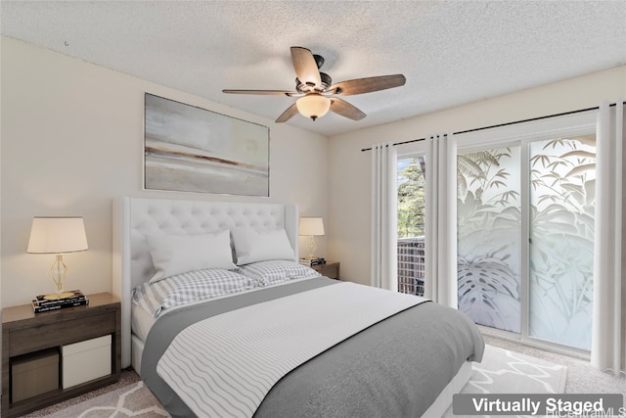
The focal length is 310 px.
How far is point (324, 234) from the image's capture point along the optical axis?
13.9ft

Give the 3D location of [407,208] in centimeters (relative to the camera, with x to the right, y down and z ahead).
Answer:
(123, -1, 404)

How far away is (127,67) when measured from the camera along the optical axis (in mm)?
2584

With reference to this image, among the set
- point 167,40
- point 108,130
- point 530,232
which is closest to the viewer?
point 167,40

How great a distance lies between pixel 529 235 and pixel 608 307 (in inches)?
32.8

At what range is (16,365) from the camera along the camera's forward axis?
6.33 feet

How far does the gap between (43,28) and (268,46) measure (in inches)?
58.8

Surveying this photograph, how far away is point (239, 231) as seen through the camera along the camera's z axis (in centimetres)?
325

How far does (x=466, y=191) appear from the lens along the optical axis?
3559 millimetres

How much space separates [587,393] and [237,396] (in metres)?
2.50

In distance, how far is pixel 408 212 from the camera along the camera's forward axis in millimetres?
4023

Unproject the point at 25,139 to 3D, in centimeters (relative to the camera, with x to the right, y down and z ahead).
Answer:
(-208, -50, 224)

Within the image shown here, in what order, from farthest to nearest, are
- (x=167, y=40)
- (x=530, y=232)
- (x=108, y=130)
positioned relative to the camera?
(x=530, y=232)
(x=108, y=130)
(x=167, y=40)

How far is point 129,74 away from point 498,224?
3.90 metres

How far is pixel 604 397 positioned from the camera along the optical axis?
7.05 feet

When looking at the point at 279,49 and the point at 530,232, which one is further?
the point at 530,232

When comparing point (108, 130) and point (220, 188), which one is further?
point (220, 188)

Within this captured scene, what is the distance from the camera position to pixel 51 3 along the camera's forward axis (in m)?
1.82

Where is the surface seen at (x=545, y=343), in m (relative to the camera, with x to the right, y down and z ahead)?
(2.24, 1.29, 2.98)

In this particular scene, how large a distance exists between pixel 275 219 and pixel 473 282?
2409 mm

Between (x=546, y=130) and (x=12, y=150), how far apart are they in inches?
173

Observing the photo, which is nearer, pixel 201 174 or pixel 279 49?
pixel 279 49

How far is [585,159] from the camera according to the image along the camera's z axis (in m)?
2.82
